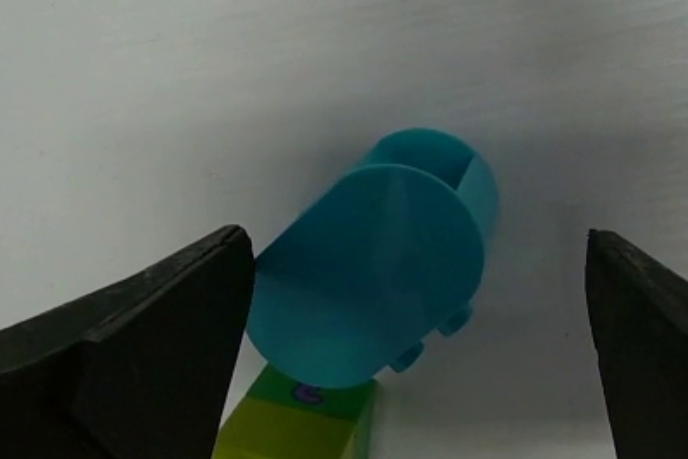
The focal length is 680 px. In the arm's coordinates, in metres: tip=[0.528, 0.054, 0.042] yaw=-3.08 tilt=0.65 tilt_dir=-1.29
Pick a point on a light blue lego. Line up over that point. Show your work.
Light blue lego: at (378, 266)
Spot straight below the gripper: (416, 244)
Offset right in the picture ≈ -0.007 m
Offset up in the picture ≈ -0.004 m
Picture right, in the arm's axes = (cos(yaw), sin(yaw)) = (cos(-3.08), sin(-3.08)) = (-0.998, -0.062)
Picture up, in the arm's axes = (-sin(yaw), cos(yaw)) = (0.062, -0.998)
Move = offset right * picture right + offset up * picture up = -0.007 * (-0.998, -0.062) + (-0.004) * (0.062, -0.998) = (0.007, 0.004) m
Target = tip + move = (0.528, 0.054) + (0.007, 0.004) = (0.535, 0.058) m
Length of the move = sqrt(0.007^2 + 0.004^2) = 0.008 m
Lined up already (within 0.02 m)? 0.008 < 0.02, so yes
